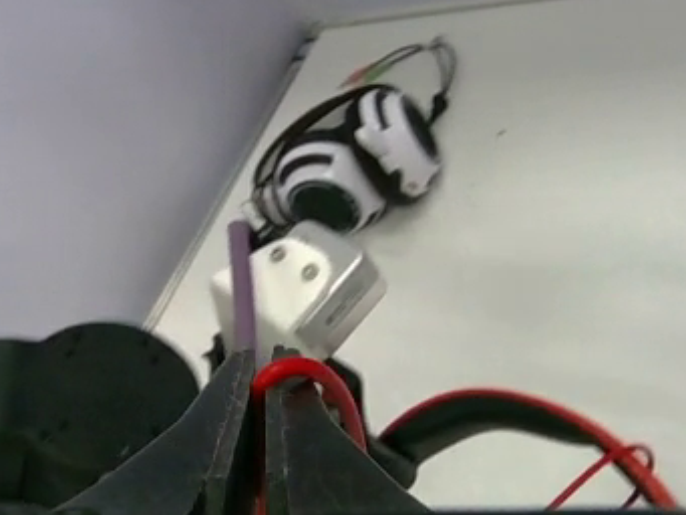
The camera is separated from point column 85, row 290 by 82.6cm.
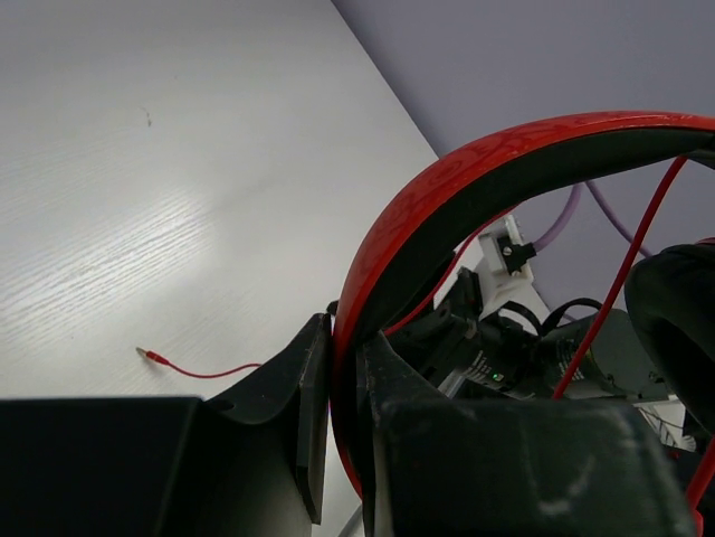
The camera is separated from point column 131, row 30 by 53.4cm.
